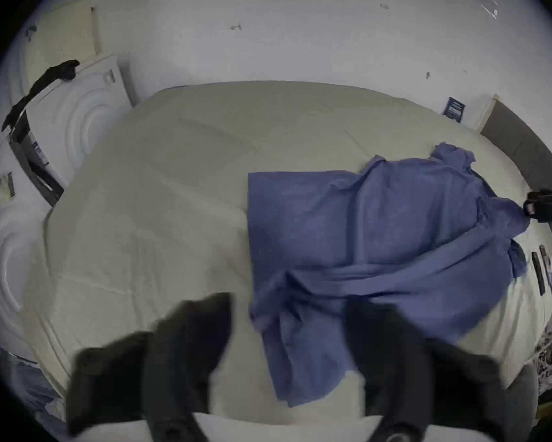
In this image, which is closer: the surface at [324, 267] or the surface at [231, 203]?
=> surface at [324, 267]
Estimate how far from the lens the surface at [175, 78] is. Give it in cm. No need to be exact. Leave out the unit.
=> 67
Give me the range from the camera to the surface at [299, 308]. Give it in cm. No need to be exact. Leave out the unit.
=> 16
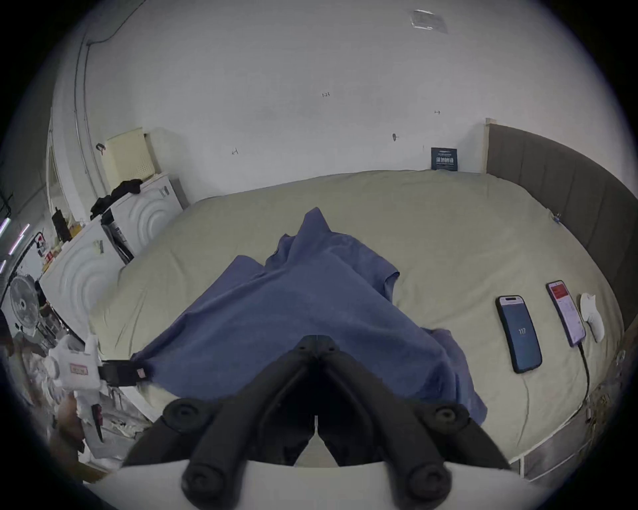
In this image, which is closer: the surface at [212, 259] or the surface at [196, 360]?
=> surface at [196, 360]
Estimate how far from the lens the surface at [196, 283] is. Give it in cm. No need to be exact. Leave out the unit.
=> 43
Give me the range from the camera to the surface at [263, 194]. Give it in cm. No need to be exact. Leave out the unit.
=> 92
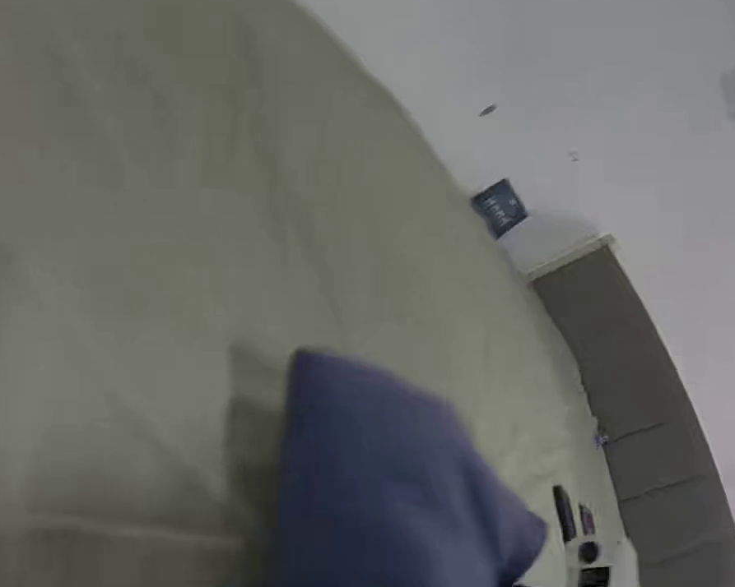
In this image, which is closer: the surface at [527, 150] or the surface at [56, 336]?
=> surface at [56, 336]
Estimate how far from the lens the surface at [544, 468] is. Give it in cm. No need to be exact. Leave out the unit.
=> 57
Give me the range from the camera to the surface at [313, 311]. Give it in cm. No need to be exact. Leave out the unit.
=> 25
